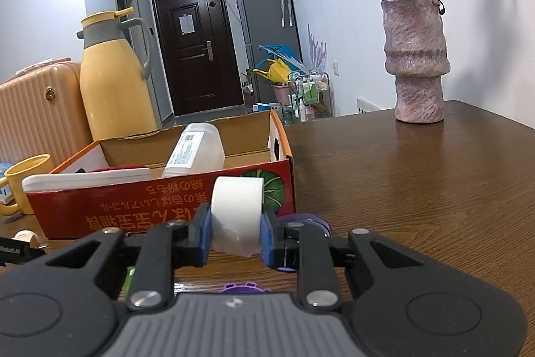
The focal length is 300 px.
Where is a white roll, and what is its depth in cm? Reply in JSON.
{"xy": [237, 197], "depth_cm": 13.4}
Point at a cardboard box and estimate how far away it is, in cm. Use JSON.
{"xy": [255, 142], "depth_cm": 51.1}
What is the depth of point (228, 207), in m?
0.13
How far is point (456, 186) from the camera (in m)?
0.28
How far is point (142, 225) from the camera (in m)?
0.31
